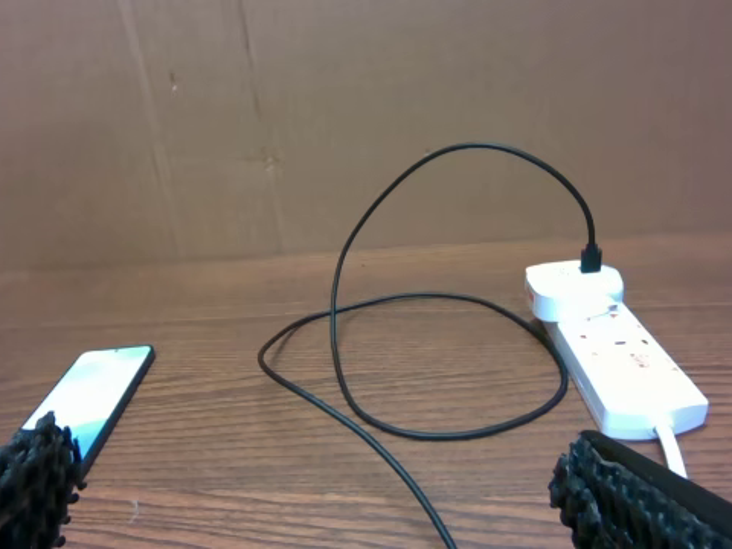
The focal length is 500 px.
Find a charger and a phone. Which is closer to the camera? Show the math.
Charger: at (647, 403), depth ≈ 30.2 cm
Phone: at (87, 398), depth ≈ 41.0 cm
Compare the depths: 30.2 < 41.0
Closer to the camera: charger
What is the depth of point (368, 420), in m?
0.353
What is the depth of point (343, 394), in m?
0.382
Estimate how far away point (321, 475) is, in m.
0.317
